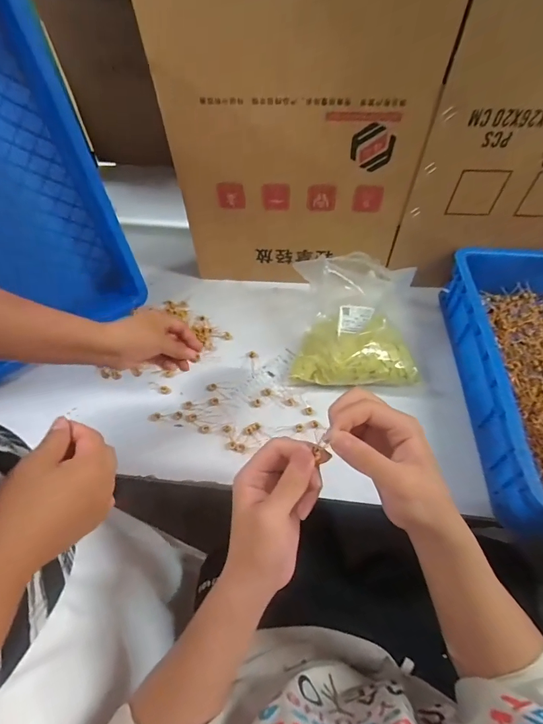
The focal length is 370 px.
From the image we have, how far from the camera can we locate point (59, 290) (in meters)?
0.674

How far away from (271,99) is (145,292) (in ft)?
1.158

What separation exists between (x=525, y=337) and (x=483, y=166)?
0.888 ft

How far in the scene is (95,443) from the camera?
0.311 m

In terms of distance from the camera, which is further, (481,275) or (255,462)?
(481,275)

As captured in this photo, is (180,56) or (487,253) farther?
(487,253)

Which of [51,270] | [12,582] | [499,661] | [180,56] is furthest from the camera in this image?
[51,270]

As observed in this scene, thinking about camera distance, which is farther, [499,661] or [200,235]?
[200,235]

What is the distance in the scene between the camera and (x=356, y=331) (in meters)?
0.528

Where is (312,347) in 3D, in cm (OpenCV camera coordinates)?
(6.3, -2.2, 57.0)

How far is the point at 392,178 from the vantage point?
52.5 centimetres

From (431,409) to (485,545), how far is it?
32.0 centimetres

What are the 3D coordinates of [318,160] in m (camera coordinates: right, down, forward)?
(0.064, -0.276, 0.513)

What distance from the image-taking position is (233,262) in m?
0.674

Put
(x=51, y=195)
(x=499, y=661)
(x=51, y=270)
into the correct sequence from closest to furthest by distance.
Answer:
1. (x=499, y=661)
2. (x=51, y=195)
3. (x=51, y=270)

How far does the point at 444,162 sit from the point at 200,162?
0.332 m

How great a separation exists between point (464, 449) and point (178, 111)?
0.573 m

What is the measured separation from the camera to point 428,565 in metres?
0.324

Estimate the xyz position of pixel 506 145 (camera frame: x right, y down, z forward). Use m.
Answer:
(0.299, -0.275, 0.477)

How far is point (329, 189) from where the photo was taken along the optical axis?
1.808 feet

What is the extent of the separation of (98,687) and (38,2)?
120.7 centimetres

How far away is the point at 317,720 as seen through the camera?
0.306 meters

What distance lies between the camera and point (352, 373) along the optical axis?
53.4cm
